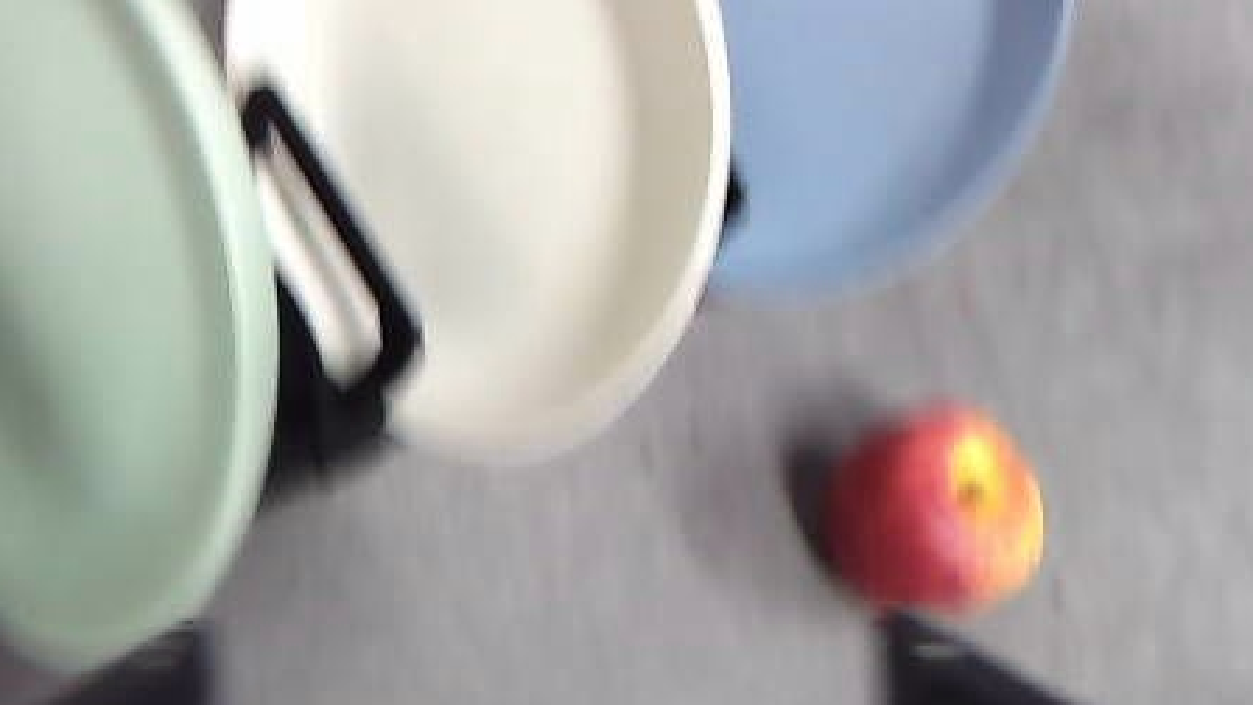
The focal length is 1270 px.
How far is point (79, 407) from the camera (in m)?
0.344
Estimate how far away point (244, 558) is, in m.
0.420
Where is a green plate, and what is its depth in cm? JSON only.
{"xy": [34, 211], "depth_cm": 34.0}
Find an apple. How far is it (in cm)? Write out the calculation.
Location: (935, 504)
Edges: (834, 566), (1031, 468)
Apparent span = √((1031 − 834)² + (566 − 468)²) = 220 px
Real span ≈ 7.9 cm
Depth = focal length × real span ÷ apparent span = 1270 × 7.9 ÷ 220 = 45.6 cm
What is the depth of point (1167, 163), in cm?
64.3
